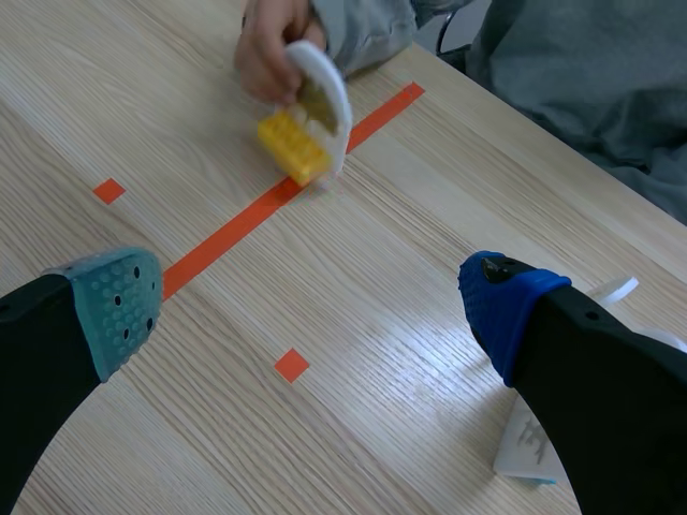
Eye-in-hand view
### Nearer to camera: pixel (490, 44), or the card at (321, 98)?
card at (321, 98)

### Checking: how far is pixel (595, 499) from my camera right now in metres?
0.075

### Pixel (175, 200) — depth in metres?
0.368

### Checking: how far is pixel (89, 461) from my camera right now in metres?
0.269

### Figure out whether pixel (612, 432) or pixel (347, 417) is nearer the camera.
pixel (612, 432)

